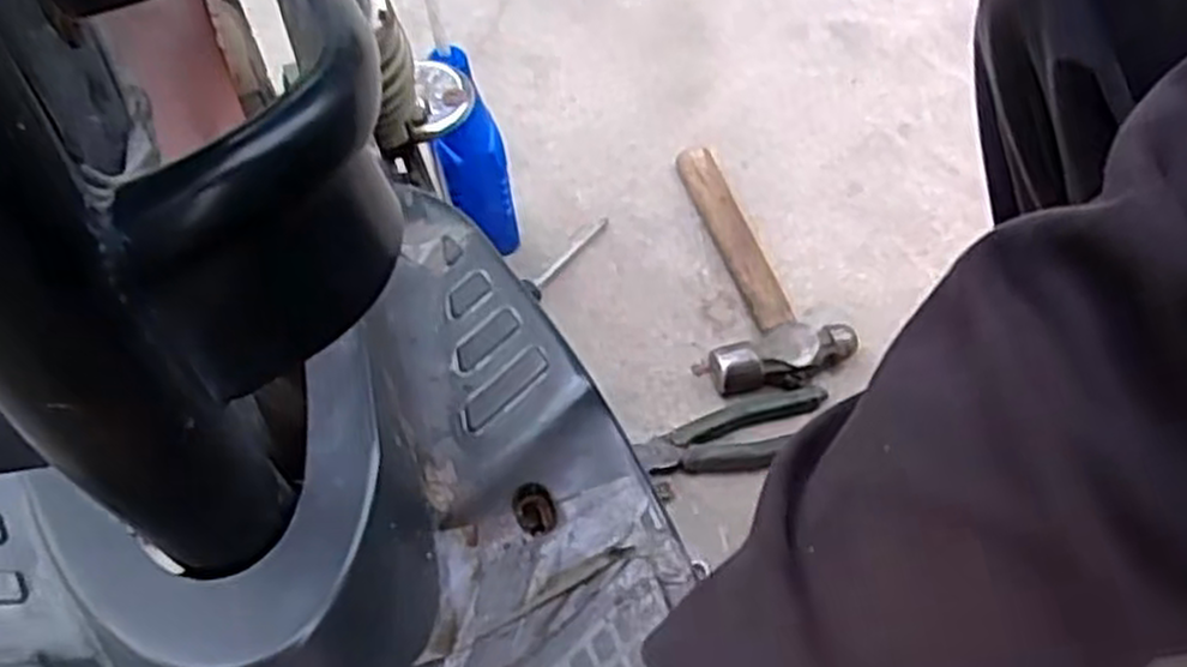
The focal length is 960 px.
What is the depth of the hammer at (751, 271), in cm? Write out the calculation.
Edge pixels: (678, 156), (844, 361)
True span across the view ≈ 21.3 cm
Span in pixels = √((844 − 678)² + (361 − 156)²) = 264 px
Depth = focal length × true span / span in pixels = 960 × 21.3 / 264 = 77.5 cm
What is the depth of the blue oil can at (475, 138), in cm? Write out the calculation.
Edge pixels: (431, 50), (508, 255)
True span across the view ≈ 17.0 cm
Span in pixels = √((508 − 431)² + (255 − 50)²) = 219 px
Depth = focal length × true span / span in pixels = 960 × 17.0 / 219 = 74.5 cm
